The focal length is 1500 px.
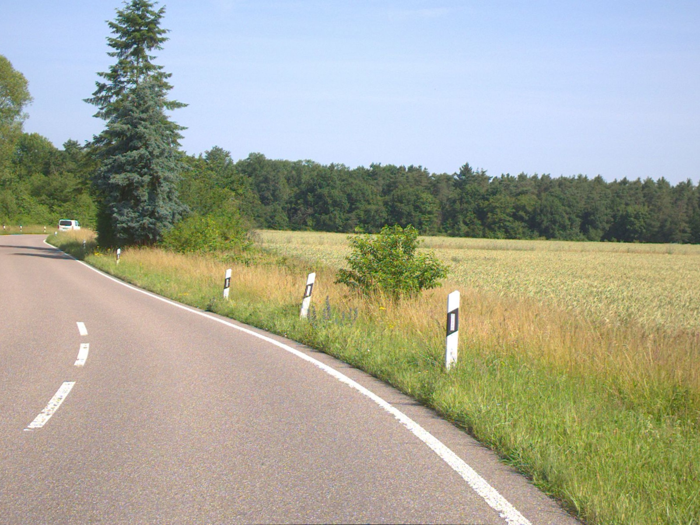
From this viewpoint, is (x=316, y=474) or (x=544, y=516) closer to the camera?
(x=544, y=516)

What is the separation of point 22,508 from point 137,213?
229 feet

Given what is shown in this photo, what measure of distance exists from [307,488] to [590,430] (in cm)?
257

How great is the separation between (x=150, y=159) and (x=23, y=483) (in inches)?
2727

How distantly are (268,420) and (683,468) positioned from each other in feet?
14.7

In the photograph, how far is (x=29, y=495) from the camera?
897 centimetres

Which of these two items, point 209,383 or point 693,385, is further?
point 209,383

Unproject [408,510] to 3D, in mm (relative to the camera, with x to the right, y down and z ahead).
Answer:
(332, 1385, 8441)

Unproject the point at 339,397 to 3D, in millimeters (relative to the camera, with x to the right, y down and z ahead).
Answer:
(-102, 1283, 14297)

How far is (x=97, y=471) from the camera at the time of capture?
997 cm

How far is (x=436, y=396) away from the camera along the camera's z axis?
13358 millimetres

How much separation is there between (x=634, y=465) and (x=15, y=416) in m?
5.95

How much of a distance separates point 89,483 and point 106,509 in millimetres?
925

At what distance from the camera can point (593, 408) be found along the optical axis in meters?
12.5

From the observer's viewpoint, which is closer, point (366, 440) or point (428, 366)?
point (366, 440)

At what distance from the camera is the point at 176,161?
258ft

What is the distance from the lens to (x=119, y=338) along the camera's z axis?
22.7 meters

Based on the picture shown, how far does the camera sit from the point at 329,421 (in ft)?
41.1

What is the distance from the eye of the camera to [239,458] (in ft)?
34.4

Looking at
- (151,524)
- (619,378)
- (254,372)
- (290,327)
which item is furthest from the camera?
(290,327)

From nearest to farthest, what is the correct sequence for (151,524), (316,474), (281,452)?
(151,524)
(316,474)
(281,452)

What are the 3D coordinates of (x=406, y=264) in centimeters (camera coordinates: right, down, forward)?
(110, 4, 2924)

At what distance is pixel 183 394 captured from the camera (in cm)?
1470
